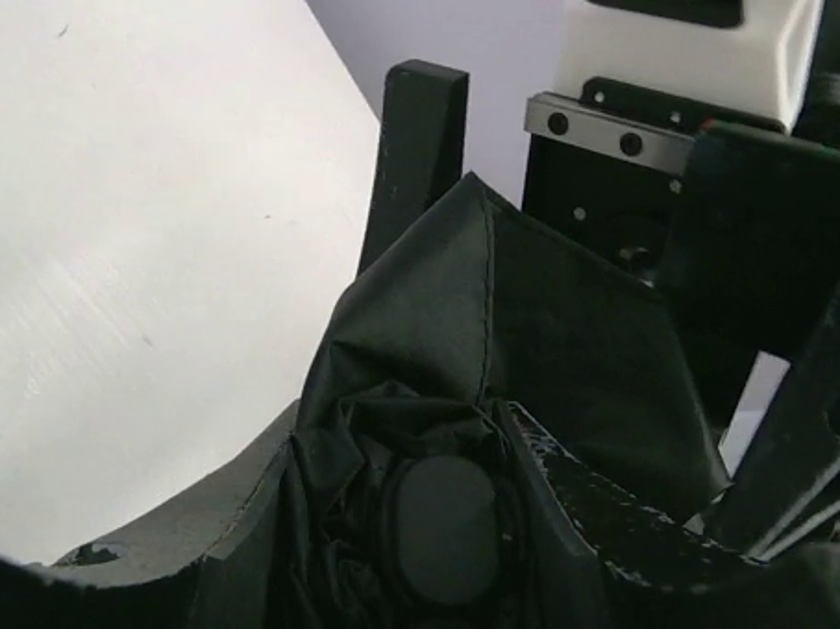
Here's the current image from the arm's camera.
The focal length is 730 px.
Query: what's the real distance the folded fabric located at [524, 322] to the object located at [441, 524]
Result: Approx. 4.8 centimetres.
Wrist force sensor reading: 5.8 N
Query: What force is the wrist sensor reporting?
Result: 5.8 N
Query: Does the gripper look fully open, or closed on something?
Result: The gripper looks closed on a piece of dark fabric.
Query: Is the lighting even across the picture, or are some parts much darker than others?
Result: Uneven, with some very dark areas
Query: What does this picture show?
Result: A close-up from a robot's camera shows dark, creased fabric between the gripper's fingers, with a white surface on the left and black and white equipment on the right.
